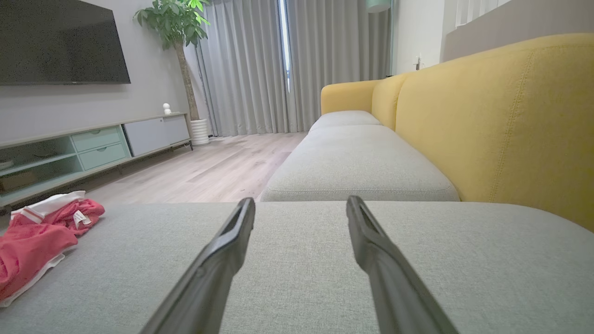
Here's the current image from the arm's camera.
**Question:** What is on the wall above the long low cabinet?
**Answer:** A TV

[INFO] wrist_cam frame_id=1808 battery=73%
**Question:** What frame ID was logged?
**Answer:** The logged frame ID was 1808.

**Question:** Which one is farther, camera-wise: the TV cabinet at [92, 144] or pixel [401, 85]? Answer in a sentence.
**Answer:** Comparing how far the TV cabinet at [92, 144] and pixel [401, 85] are from the camera, the farther is the TV cabinet at [92, 144].

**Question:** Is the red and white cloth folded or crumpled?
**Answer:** The red and white cloth is crumpled.

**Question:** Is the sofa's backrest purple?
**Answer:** No, the sofa's backrest is yellow.

**Question:** Pixel [368, 41] and pixel [283, 109]: which of them is farther from the lens? Answer in a sentence.
**Answer:** Out of pixel [368, 41] and pixel [283, 109], the one further from the camera is pixel [283, 109].

